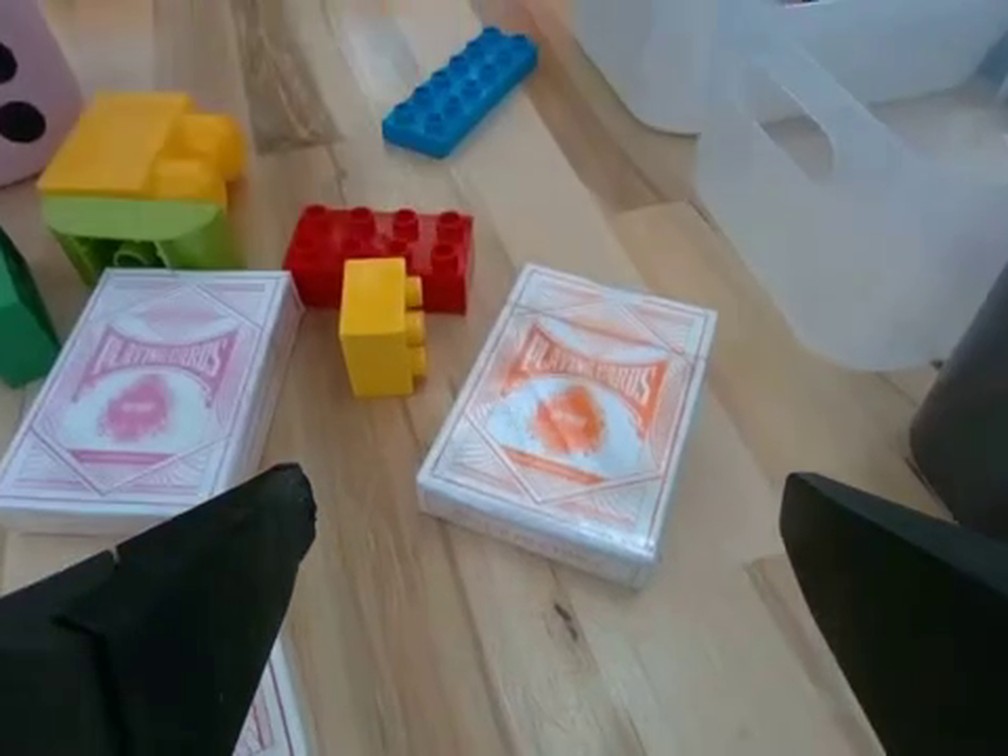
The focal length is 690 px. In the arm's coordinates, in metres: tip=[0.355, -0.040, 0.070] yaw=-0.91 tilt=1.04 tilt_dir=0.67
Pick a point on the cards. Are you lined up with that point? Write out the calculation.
Cards: pixel (572, 439)
Going straight down, the gripper lands at: (530, 660)
Error right in the picture ~ 0.013 m
Error up in the picture ~ 0.054 m
Picture right, in the arm's axes = (cos(yaw), sin(yaw)) = (cos(-0.91), sin(-0.91)) = (0.614, -0.790)
Picture up, in the arm's axes = (-sin(yaw), cos(yaw)) = (0.790, 0.614)
Move = error right * picture right + error up * picture up = 0.013 * (0.614, -0.790) + 0.054 * (0.790, 0.614) = (0.051, 0.023) m
Target = tip + move = (0.355, -0.040) + (0.051, 0.023) = (0.406, -0.017) m
Length of the move = sqrt(0.051**2 + 0.023**2) = 0.056 m
Lined up (within 0.02 m)? 0.056 >= 0.02, so no
